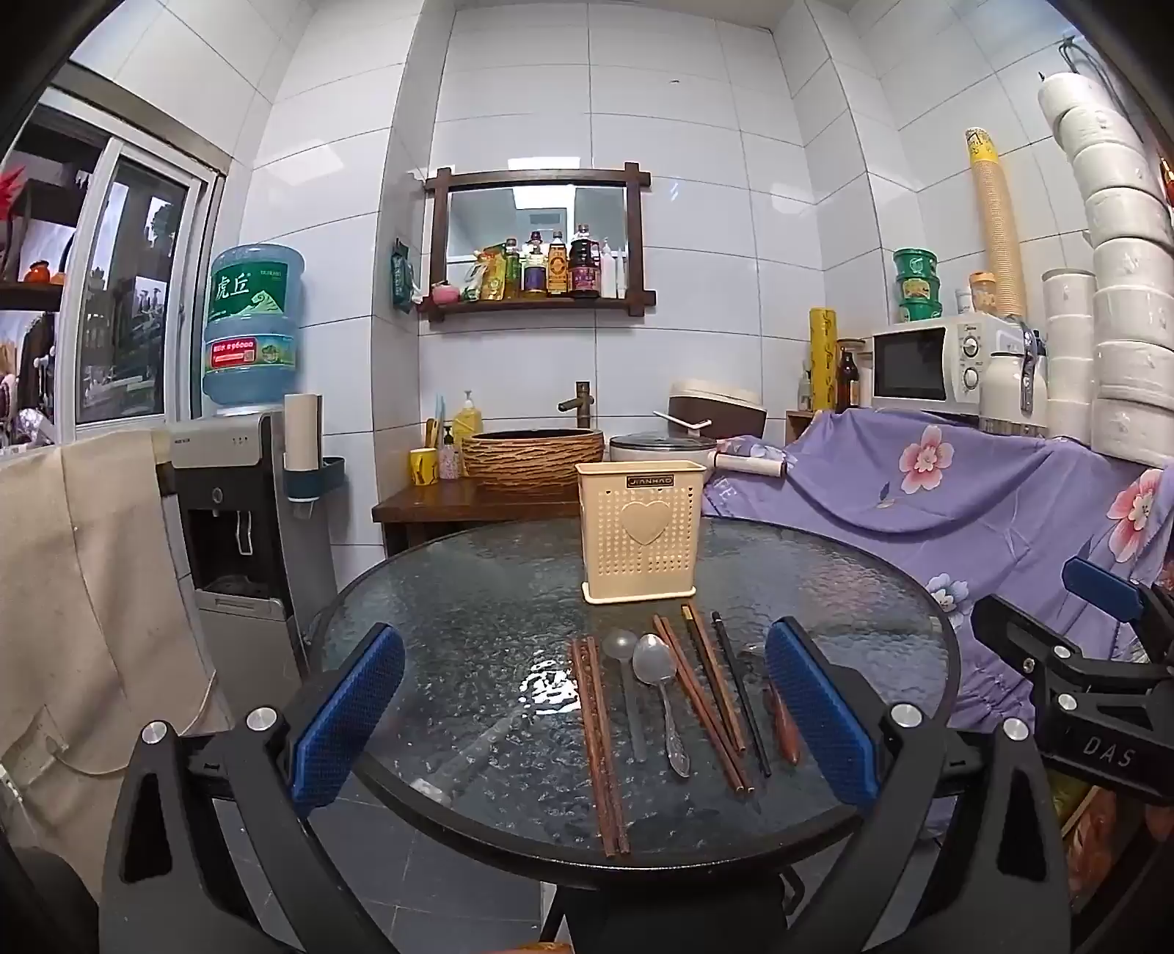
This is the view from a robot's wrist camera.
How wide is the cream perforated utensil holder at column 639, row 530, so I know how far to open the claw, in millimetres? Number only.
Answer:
134
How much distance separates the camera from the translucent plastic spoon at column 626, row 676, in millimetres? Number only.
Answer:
367
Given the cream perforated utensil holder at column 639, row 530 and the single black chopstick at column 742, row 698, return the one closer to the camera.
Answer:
single black chopstick
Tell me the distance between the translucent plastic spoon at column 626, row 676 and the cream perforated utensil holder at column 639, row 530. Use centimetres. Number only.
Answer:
17.7
